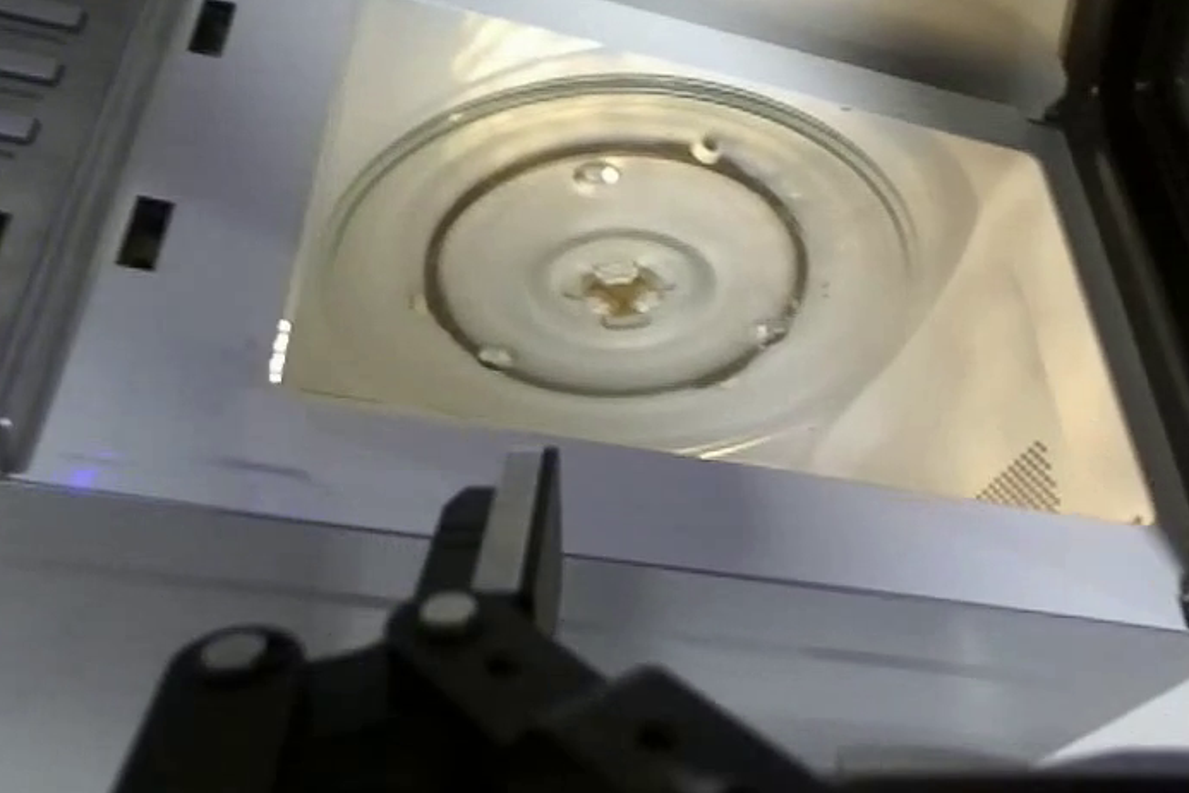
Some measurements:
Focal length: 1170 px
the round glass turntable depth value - 53 centimeters
